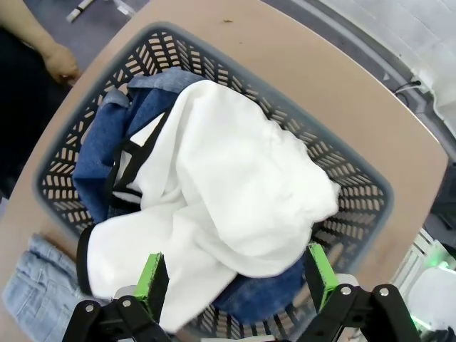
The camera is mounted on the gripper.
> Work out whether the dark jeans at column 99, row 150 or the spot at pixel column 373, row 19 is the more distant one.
The spot at pixel column 373, row 19.
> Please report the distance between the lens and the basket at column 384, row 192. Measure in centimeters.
About 21.6 centimetres.
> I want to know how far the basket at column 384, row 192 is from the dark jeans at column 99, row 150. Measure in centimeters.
About 26.4 centimetres.
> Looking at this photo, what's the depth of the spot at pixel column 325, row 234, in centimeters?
About 29.4 centimetres.
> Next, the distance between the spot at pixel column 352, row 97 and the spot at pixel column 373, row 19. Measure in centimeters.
About 125.7 centimetres.
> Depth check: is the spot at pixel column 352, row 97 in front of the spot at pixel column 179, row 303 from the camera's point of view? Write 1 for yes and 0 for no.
0
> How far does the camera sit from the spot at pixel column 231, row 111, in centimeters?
About 22.3 centimetres.
